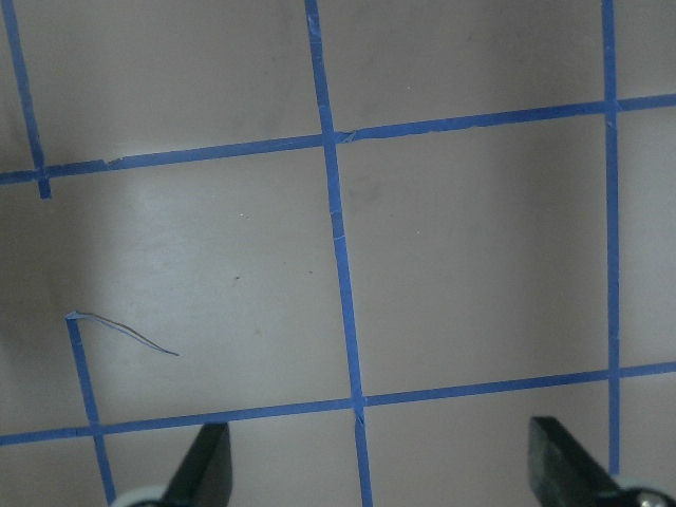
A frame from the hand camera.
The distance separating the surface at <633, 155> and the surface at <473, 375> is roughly 0.237 meters.
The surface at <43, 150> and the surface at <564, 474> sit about 0.445 meters from each other.
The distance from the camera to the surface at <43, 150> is 0.412 meters.
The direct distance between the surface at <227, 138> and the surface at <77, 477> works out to 0.353 meters.
